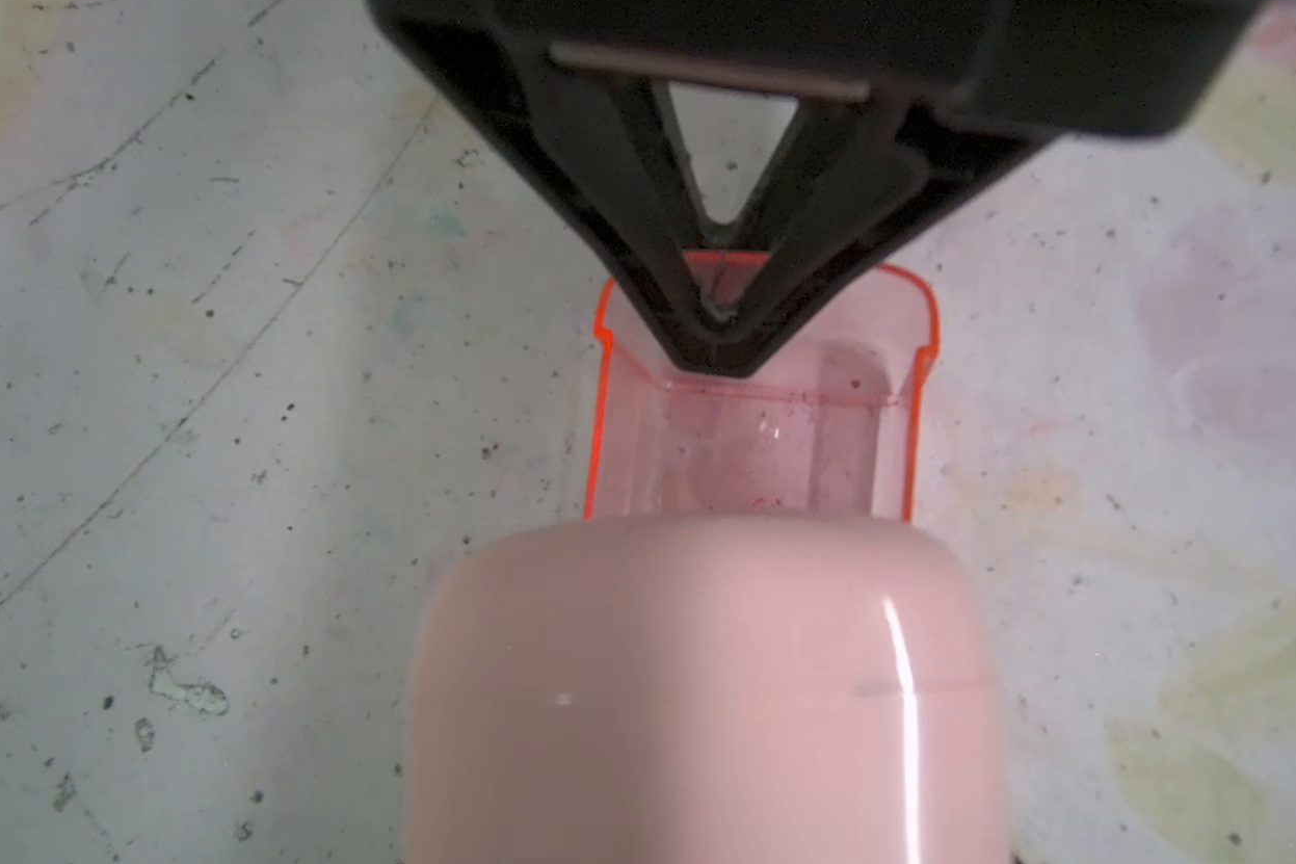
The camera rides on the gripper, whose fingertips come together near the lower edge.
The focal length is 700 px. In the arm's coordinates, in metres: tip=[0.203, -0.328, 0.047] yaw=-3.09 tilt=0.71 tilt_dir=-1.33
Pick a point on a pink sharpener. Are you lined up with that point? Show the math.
Pink sharpener: pixel (710, 811)
Going straight down, the gripper lands at: (733, 860)
Gap right in the image ≈ 0.005 m (measured parallel to the ground, though from here the point appears left of the landing spot)
Gap up in the image ≈ 0.016 m
Image right, in the arm's axes = (cos(yaw), sin(yaw)) = (cos(-3.09), sin(-3.09)) = (-0.999, -0.052)
Image up, in the arm's axes = (-sin(yaw), cos(yaw)) = (0.052, -0.999)
Move = gap right × image right + gap up × image up = 0.005 × (-0.999, -0.052) + 0.016 × (0.052, -0.999) = (-0.004, -0.016) m
Target = tip + move = (0.203, -0.328) + (-0.004, -0.016) = (0.199, -0.344) m
Length of the move = √((-0.004)² + (-0.016)²) = 0.016 m
Lined up (within 0.02 m)? 0.016 < 0.02, so yes
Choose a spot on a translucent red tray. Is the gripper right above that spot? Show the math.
Translucent red tray: pixel (752, 444)
Going straight down, the gripper lands at: (733, 860)
Gap right in the image ≈ -0.002 m
Gap up in the image ≈ 0.063 m
Image right, in the arm's axes = (cos(yaw), sin(yaw)) = (cos(-3.09), sin(-3.09)) = (-0.999, -0.052)
Image up, in the arm's axes = (-sin(yaw), cos(yaw)) = (0.052, -0.999)
Move = gap right × image right + gap up × image up = -0.002 × (-0.999, -0.052) + 0.063 × (0.052, -0.999) = (0.005, -0.063) m
Target = tip + move = (0.203, -0.328) + (0.005, -0.063) = (0.208, -0.391) m
Length of the move = √(0.005² + (-0.063)²) = 0.063 m
Lined up (within 0.02 m)? 0.063 ≥ 0.02, so no
